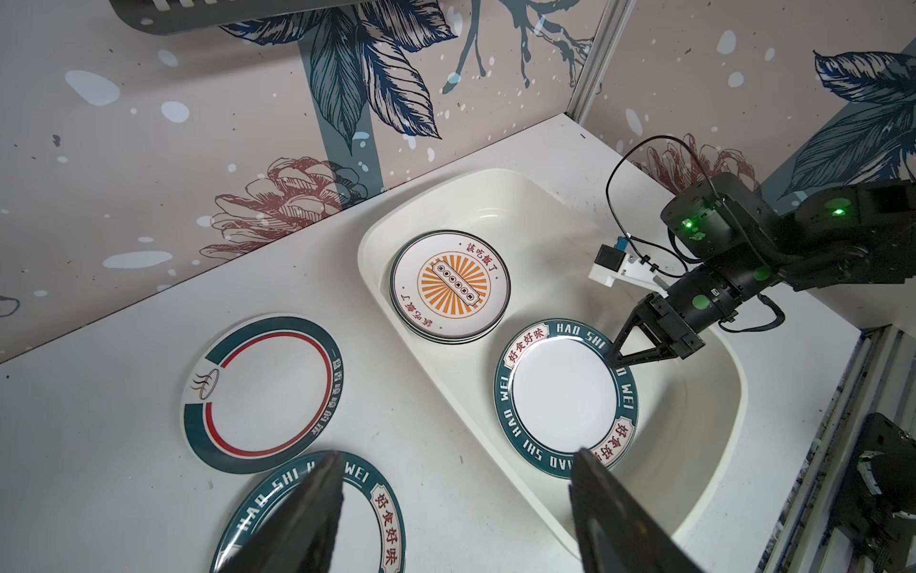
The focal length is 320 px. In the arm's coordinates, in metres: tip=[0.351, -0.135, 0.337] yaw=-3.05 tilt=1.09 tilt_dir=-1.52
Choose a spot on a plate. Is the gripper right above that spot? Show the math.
Plate: at (567, 402)
Spot straight below the gripper: (426, 513)
Error right in the picture ~ 0.183 m
Error up in the picture ~ 0.114 m
Picture right, in the arm's axes = (cos(yaw), sin(yaw)) = (cos(-3.05), sin(-3.05)) = (-0.996, -0.091)
Picture up, in the arm's axes = (-sin(yaw), cos(yaw)) = (0.091, -0.996)
Move = error right * picture right + error up * picture up = 0.183 * (-0.996, -0.091) + 0.114 * (0.091, -0.996) = (-0.172, -0.130) m
New position = tip + move = (0.351, -0.135) + (-0.172, -0.130) = (0.179, -0.265) m
Length of the move = sqrt((-0.172)**2 + (-0.130)**2) = 0.216 m
Lined up (within 0.02 m)? 0.216 >= 0.02, so no
